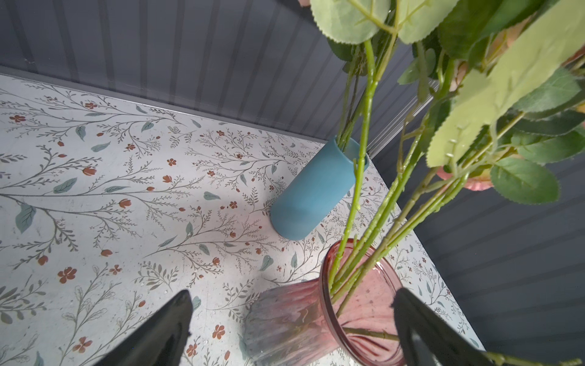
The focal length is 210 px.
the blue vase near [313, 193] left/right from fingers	right 3.5 centimeters
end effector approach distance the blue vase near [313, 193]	23.7 centimeters
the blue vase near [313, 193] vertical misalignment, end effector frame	down 8.2 centimeters
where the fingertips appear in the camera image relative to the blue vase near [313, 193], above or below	below
